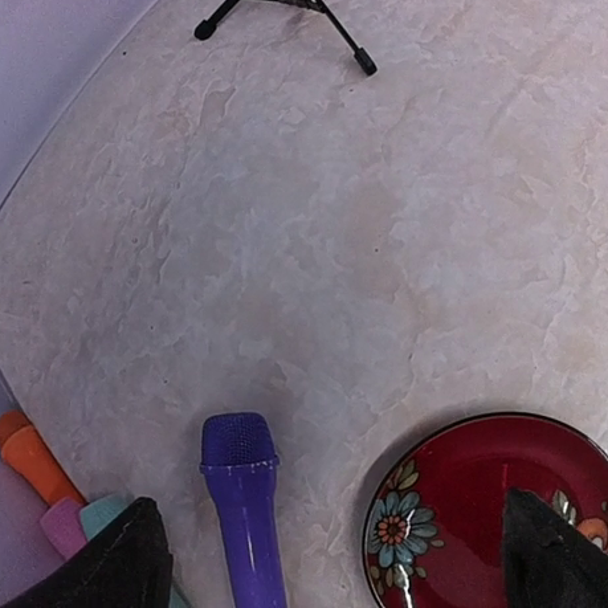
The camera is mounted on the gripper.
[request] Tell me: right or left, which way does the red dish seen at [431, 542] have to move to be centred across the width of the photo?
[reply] left
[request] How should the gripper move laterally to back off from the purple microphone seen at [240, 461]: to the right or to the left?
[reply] right
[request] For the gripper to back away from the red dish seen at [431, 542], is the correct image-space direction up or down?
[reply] up
